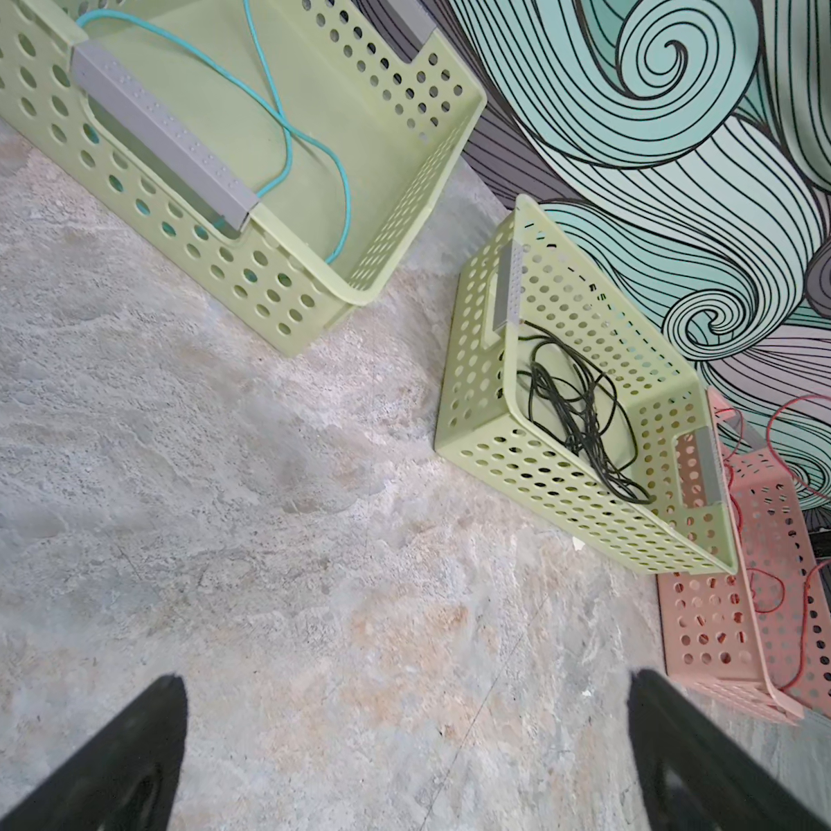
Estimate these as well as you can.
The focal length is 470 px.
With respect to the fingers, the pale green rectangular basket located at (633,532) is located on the right.
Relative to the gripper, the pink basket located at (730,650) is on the right.
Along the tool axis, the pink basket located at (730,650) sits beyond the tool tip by twenty-one centimetres.
